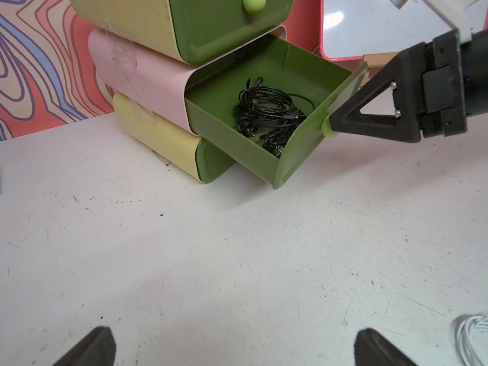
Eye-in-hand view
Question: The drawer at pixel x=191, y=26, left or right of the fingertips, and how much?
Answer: My estimate is 4.3 cm left.

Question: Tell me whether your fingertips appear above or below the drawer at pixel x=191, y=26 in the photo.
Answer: In the photo, the fingertips are below the drawer at pixel x=191, y=26.

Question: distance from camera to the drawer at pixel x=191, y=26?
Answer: Maybe 21.5 cm.

